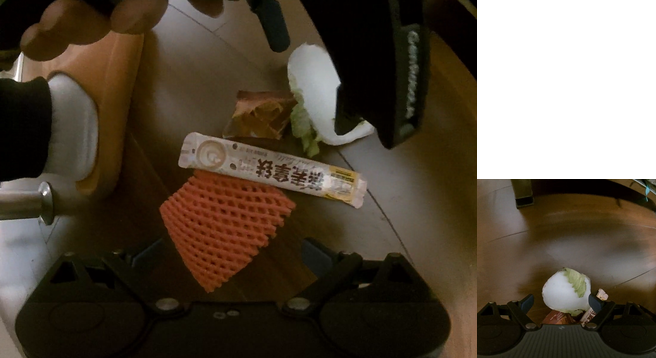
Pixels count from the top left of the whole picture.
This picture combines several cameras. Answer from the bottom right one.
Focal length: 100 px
Query: Let me know the depth of the wooden floor at x=562, y=245. Tell me briefly.
Result: About 17.5 centimeters.
Query: How far does the camera sit from pixel x=502, y=218? Tell me briefly.
Result: 15.1 centimeters.
Query: between pixel x=637, y=298 and pixel x=558, y=247 which is further from camera
Answer in a sentence.
Result: Pixel x=637, y=298 is further.
Query: Work out how far pixel x=503, y=234 is from the camera's viewpoint. Answer in a sentence.
Result: The camera is 15.2 centimeters from pixel x=503, y=234.
